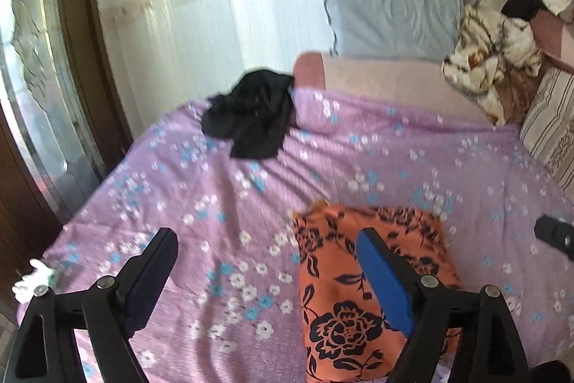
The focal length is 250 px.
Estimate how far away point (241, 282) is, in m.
0.34
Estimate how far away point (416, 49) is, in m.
0.69
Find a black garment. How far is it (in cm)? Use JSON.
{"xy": [254, 116], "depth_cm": 67.4}
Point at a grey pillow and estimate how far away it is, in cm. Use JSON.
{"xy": [393, 8], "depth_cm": 65.2}
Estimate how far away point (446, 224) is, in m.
0.37
